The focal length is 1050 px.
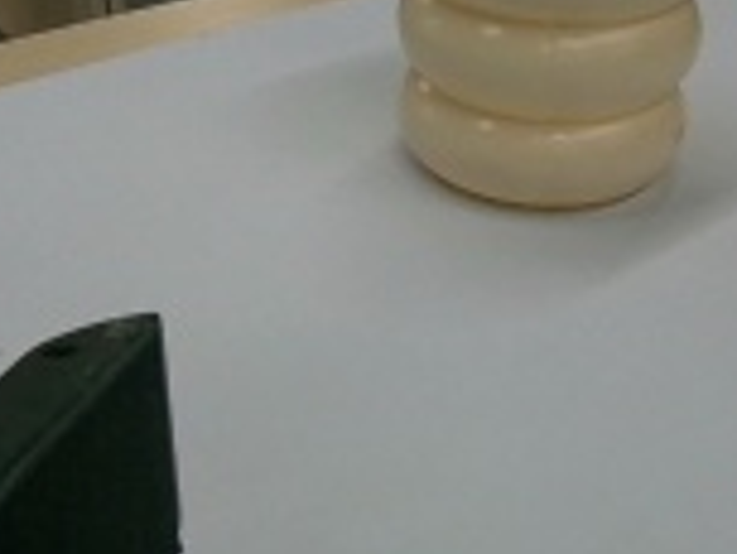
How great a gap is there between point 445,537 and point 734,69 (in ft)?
0.985

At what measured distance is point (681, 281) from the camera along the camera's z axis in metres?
0.321

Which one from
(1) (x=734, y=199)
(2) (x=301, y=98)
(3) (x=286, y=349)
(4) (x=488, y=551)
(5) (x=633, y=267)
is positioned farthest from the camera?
(2) (x=301, y=98)

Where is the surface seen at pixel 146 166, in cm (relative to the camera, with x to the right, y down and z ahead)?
(-7.7, -3.9, 38.4)

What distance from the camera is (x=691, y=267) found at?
32.7 cm

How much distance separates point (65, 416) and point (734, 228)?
30.7 centimetres

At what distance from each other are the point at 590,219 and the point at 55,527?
0.294m

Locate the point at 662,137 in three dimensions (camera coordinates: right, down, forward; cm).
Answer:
(9.9, -4.7, 34.5)

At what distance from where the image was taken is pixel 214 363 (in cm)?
29.1

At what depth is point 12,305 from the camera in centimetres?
31.5

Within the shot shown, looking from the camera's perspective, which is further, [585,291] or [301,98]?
[301,98]

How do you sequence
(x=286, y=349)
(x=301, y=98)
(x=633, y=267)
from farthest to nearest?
1. (x=301, y=98)
2. (x=633, y=267)
3. (x=286, y=349)

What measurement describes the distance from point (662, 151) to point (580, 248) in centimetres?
4.6

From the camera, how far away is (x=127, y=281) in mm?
323

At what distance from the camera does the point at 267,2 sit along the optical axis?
57.7cm

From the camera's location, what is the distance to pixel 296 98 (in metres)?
0.428

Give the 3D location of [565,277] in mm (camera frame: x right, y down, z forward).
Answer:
(63, 0, 324)

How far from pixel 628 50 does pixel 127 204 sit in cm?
17.2

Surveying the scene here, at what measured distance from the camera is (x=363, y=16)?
50.4cm

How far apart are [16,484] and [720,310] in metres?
0.271

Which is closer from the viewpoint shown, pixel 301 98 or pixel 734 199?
pixel 734 199

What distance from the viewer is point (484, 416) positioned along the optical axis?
272mm

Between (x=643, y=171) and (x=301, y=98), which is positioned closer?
(x=643, y=171)
